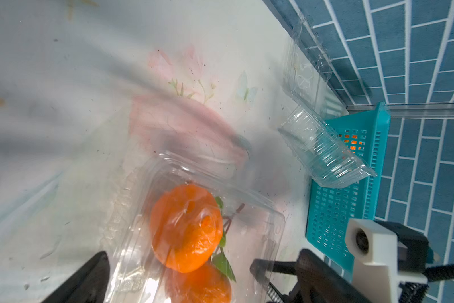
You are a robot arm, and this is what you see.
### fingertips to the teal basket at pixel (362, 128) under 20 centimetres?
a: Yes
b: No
b

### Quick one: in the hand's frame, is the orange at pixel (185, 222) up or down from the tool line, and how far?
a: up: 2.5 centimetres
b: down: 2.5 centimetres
b

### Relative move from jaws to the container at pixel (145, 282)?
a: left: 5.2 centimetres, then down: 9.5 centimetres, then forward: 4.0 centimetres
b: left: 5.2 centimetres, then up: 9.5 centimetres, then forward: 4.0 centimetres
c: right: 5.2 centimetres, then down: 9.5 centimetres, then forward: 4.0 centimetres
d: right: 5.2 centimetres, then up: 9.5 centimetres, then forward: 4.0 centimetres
a

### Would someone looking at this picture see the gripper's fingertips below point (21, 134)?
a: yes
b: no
a

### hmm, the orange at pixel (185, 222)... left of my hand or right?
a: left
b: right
a

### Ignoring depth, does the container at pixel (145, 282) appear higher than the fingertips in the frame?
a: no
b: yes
a

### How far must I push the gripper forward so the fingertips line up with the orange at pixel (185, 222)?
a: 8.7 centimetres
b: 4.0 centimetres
b

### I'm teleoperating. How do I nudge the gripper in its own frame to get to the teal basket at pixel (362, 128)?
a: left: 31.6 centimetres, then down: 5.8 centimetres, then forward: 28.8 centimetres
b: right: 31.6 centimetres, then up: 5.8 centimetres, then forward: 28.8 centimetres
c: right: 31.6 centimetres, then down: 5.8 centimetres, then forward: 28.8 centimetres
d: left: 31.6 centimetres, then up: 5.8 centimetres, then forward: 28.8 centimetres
c

